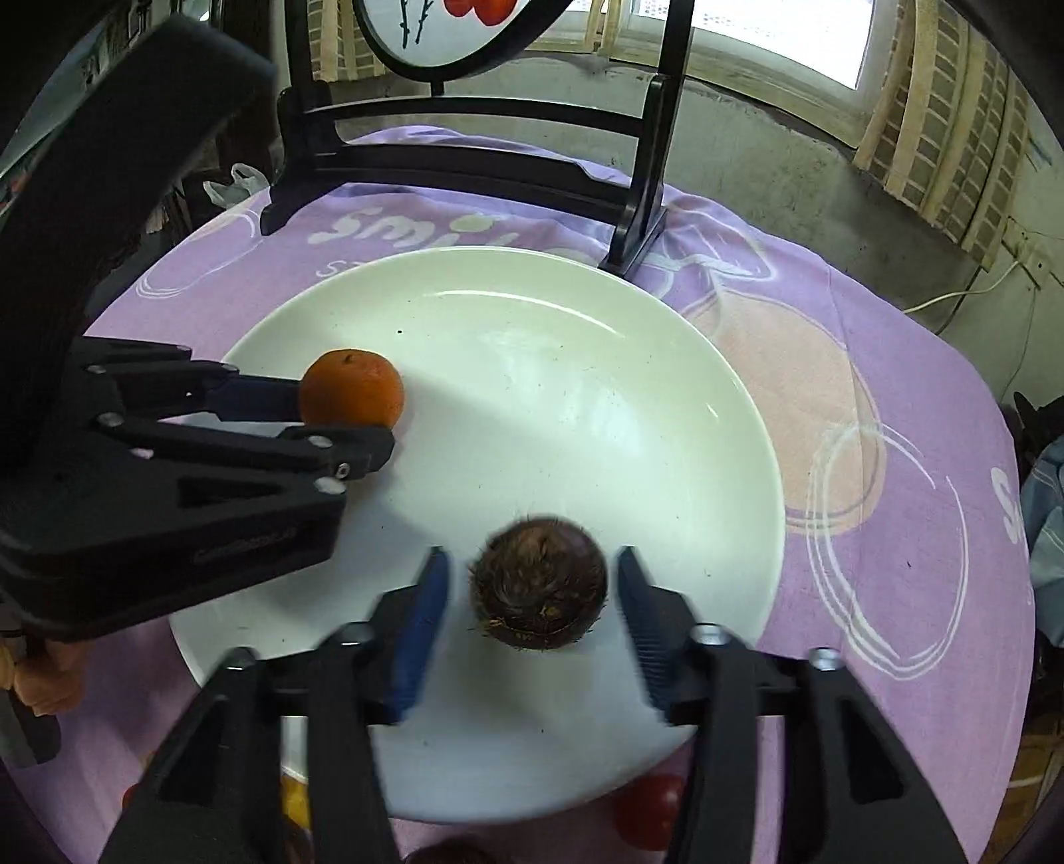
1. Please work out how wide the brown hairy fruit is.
0.040 m
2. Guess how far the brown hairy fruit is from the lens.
0.107 m
